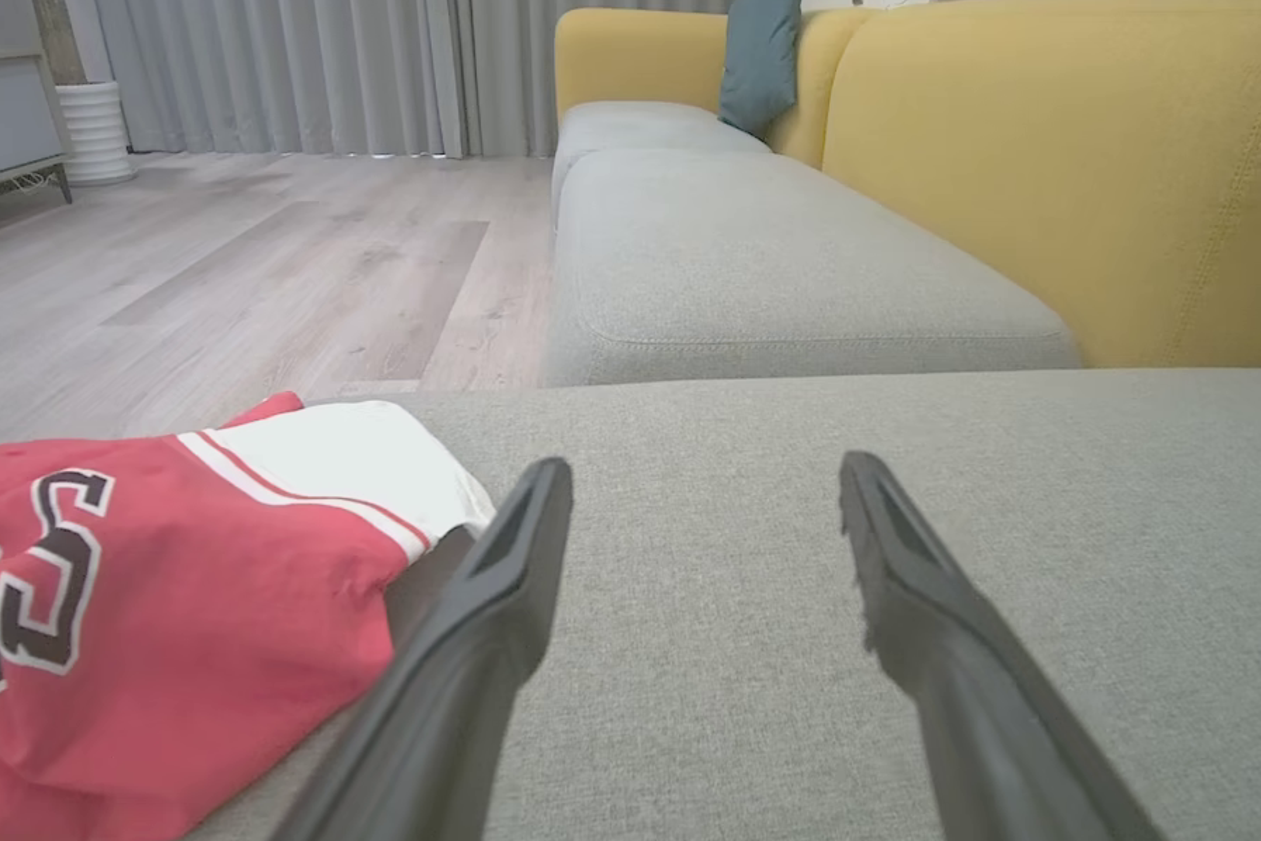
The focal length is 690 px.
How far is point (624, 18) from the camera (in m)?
2.596
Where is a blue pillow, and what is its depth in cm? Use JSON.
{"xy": [766, 9], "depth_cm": 179.1}
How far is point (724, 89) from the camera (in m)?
2.005
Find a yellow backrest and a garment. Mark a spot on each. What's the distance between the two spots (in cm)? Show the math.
Yellow backrest: at (1185, 149), depth ≈ 65.0 cm
Garment: at (92, 602), depth ≈ 18.6 cm
Offset across the image ≈ 71.2 cm
Depth offset = 65.0 - 18.6 = 46.4 cm
Total distance = √(offset across the image² + depth offset²) = √(71.2² + 46.4²) = 85.0 cm
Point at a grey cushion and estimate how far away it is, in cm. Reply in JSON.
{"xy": [735, 272], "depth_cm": 73.8}
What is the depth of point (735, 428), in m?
0.418
